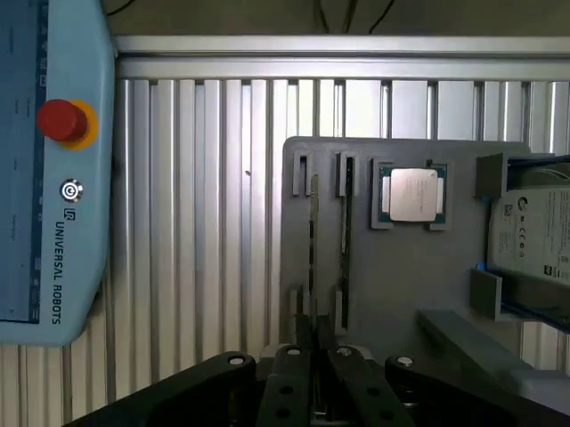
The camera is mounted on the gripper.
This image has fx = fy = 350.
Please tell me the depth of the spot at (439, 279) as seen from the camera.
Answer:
Judging by eye, the spot at (439, 279) is 29.4 centimeters from the camera.
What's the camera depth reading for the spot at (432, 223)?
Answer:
The estimated depth of the spot at (432, 223) from the camera is 28.2 centimeters.
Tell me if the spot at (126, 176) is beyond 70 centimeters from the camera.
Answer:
no
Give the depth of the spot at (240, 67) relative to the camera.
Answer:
In this image, the depth of the spot at (240, 67) is roughly 29.9 centimeters.
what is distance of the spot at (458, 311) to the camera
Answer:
From where the picture was taken, the spot at (458, 311) is about 29.5 centimeters away.
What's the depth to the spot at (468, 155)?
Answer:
The spot at (468, 155) is at a depth of 29.0 centimeters.
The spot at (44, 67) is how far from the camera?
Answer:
The distance from the camera to the spot at (44, 67) comes out to 25.9 centimeters.
